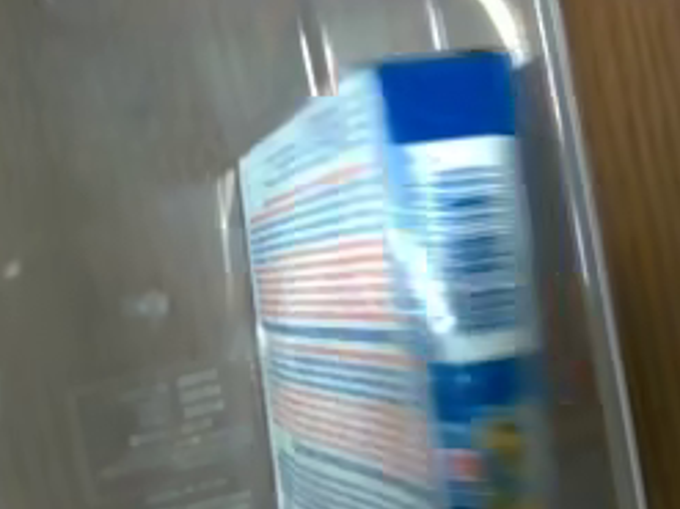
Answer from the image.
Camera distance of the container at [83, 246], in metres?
0.223 metres
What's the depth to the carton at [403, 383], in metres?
0.140 metres
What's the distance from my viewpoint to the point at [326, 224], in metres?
0.163 metres
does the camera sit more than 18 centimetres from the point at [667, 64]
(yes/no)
yes
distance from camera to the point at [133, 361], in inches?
8.9 inches
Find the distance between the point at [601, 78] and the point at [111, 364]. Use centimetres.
16.6 centimetres
